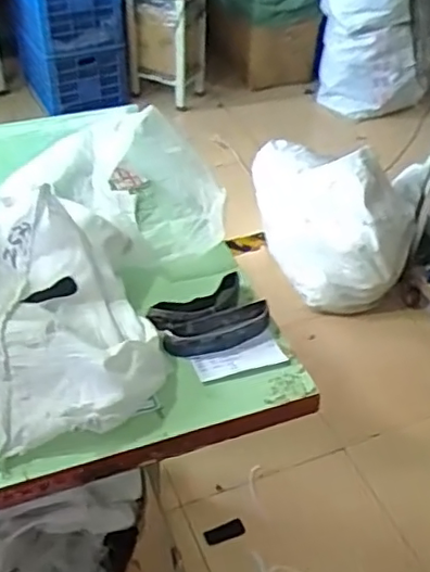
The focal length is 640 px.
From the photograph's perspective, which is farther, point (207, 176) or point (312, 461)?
point (312, 461)

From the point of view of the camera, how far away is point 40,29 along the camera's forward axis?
243.1 centimetres

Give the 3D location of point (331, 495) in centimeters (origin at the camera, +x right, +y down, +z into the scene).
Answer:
(31.7, 56.9, 171.6)

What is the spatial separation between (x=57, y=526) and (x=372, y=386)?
4.153ft

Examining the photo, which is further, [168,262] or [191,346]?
[168,262]

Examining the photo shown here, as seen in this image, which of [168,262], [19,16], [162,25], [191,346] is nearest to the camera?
[191,346]

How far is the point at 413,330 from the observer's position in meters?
2.141

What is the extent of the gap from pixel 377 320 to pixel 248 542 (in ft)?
3.045

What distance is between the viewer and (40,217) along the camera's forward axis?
1.046 m

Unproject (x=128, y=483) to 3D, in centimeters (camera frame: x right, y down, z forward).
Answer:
(-14.4, 33.1, 105.9)

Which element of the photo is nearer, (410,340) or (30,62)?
(410,340)

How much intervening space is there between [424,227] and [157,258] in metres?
1.279

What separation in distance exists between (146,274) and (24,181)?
12.25 inches

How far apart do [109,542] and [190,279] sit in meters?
0.492

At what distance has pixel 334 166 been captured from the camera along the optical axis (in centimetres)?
220.9

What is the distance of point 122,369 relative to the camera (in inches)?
37.10

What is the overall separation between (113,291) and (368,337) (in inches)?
49.24

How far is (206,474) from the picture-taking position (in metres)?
1.721

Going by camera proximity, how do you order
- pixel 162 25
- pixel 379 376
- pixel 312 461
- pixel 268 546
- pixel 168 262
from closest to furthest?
1. pixel 168 262
2. pixel 268 546
3. pixel 312 461
4. pixel 379 376
5. pixel 162 25

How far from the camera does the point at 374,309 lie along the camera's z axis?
223.8 centimetres

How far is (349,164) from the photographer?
218.9 centimetres

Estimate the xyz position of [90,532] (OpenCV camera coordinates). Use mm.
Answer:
(-199, 394, 1007)

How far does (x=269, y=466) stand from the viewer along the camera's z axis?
1756 millimetres
